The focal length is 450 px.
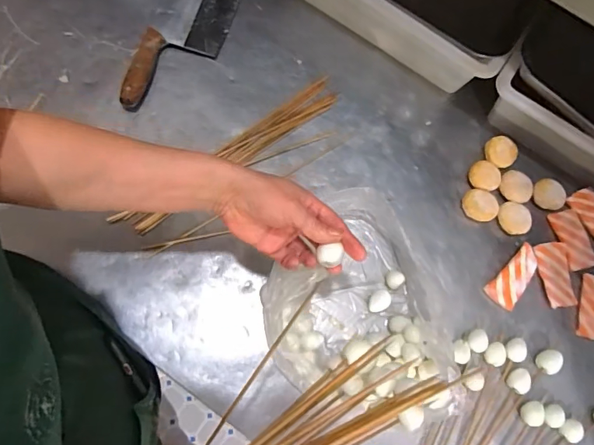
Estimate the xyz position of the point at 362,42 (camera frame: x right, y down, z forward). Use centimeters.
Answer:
(9.5, -26.2, 64.9)

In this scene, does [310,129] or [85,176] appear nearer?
[85,176]

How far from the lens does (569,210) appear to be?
59.2 centimetres

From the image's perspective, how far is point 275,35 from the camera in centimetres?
64.4

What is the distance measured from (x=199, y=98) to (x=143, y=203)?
0.265m

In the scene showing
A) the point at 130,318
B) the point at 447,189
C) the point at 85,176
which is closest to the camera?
the point at 85,176

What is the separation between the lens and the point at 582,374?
536 mm

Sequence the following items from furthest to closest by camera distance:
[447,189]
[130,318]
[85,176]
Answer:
[447,189]
[130,318]
[85,176]

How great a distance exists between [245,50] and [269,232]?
32.3 centimetres

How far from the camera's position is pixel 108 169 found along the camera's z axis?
1.289ft

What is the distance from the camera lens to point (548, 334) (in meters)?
0.549

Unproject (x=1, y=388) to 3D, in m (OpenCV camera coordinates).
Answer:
(-0.163, 0.092, 0.247)

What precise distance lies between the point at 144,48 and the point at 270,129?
7.72 inches

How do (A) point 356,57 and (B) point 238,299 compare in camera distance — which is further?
(A) point 356,57

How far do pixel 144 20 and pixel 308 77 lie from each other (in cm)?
24.0

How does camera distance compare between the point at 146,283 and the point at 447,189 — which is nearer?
the point at 146,283

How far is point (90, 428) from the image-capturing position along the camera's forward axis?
37.7 centimetres

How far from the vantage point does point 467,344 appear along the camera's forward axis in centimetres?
54.0

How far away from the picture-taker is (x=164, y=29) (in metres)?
0.616

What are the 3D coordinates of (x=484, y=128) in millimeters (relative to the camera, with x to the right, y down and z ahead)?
(265, -134, 635)

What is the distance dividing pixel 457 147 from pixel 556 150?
122 mm

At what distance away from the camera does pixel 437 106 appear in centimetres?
63.9

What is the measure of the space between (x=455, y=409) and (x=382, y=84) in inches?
16.99
